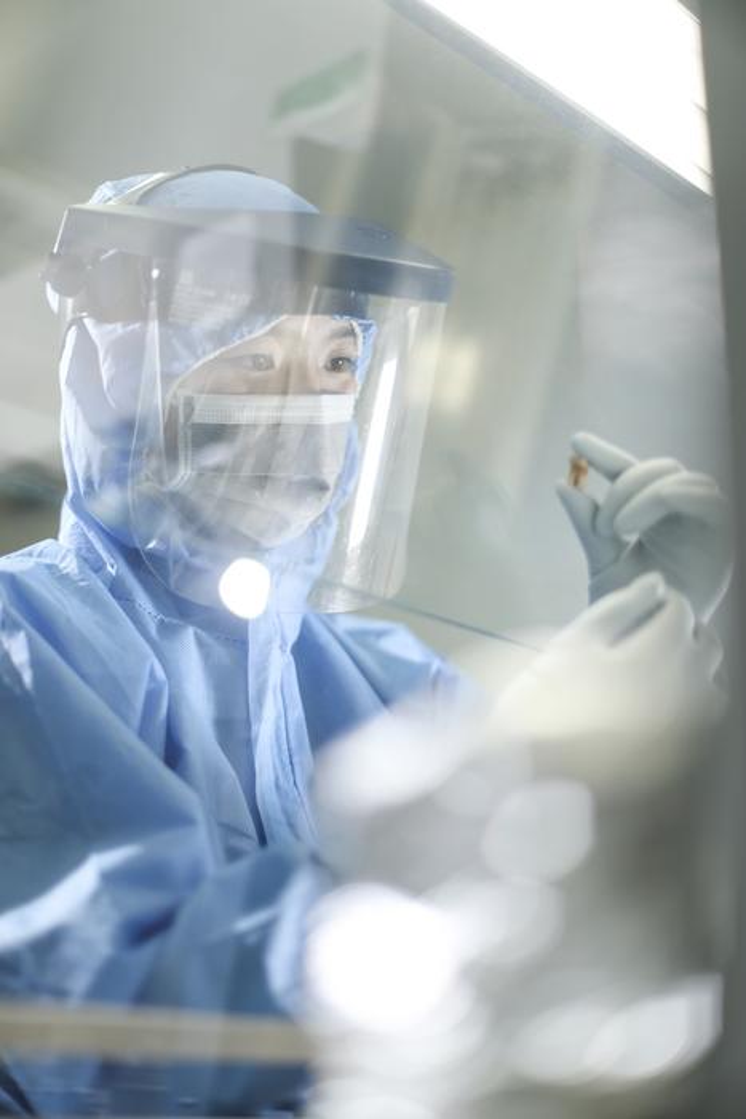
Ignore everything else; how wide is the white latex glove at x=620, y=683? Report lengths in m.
Approx. 0.11 m.
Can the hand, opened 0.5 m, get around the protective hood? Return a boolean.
True
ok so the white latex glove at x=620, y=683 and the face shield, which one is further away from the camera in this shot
The face shield.
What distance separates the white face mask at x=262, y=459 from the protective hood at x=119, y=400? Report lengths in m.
Approx. 0.11 m.
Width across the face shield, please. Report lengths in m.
Approx. 0.29 m.
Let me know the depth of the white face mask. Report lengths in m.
Approx. 1.43 m.
